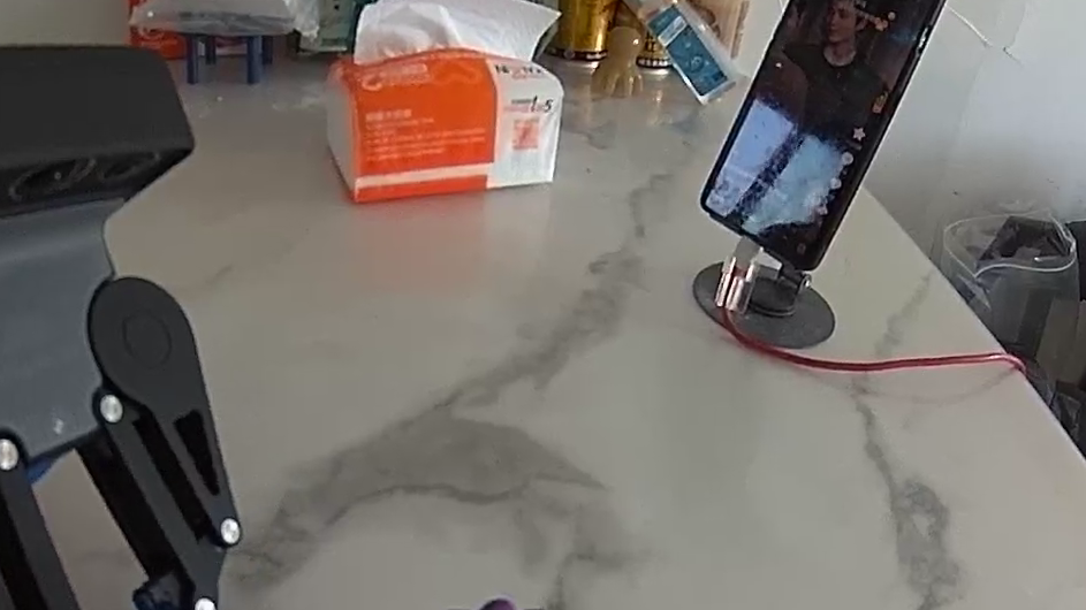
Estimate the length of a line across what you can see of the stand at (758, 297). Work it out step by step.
True size ≈ 8.4 cm
Edges: (700, 271), (833, 331)
Size in the image = √((833 - 700)² + (331 - 271)²) = 146 px
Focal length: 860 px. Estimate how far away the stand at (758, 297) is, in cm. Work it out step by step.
Distance = focal length · true size / size in the image = 860 · 8.4 / 146 = 49.5 cm
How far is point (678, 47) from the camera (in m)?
0.68
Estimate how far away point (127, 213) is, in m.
0.48
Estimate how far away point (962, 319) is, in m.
0.49
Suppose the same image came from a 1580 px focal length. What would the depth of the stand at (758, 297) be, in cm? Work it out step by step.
Distance = focal length · true size / size in the image = 1580 · 8.4 / 146 = 90.9 cm
